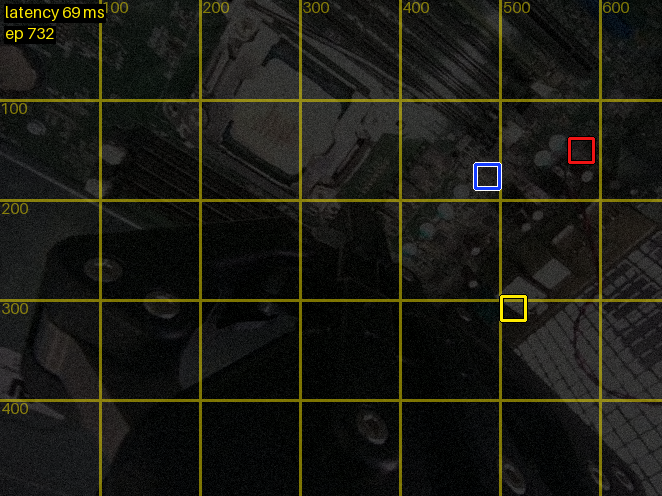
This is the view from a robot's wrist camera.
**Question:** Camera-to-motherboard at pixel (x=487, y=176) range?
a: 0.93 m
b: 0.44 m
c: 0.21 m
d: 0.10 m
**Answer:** c

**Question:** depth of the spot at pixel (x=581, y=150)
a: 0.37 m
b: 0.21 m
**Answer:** b

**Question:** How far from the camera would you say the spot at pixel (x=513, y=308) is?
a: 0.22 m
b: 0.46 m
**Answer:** a

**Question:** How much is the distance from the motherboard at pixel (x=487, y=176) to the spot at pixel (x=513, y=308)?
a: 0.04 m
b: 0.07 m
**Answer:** b

